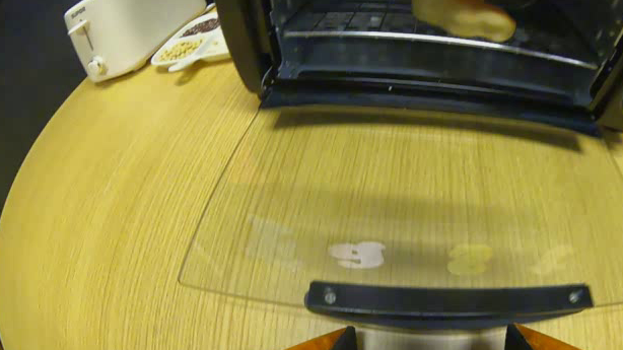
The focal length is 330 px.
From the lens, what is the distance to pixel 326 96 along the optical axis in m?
0.232

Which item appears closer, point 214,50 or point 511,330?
point 511,330

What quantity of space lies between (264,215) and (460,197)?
127 millimetres

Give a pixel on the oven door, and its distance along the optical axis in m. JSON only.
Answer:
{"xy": [424, 206], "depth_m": 0.190}

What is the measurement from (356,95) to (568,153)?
0.571ft

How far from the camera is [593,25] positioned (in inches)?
6.33

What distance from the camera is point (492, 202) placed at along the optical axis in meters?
0.181

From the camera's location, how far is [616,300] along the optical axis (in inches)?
4.48

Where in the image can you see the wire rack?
(444, 41)

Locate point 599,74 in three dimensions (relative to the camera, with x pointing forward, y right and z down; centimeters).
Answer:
(15.9, 20.1, -9.5)

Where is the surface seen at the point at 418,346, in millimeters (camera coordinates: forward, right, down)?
(139, 48, 101)

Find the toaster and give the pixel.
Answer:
[134,12]

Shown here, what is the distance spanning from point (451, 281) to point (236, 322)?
4.95 inches

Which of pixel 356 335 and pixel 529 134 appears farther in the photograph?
pixel 529 134

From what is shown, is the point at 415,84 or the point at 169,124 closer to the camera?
the point at 415,84

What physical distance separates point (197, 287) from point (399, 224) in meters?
0.135

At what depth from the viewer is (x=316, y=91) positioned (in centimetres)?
23.5

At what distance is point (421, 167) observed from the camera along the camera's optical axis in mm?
209

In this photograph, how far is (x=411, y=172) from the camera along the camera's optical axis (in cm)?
20.8

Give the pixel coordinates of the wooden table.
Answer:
(99, 232)

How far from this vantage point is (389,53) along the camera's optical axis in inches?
8.74
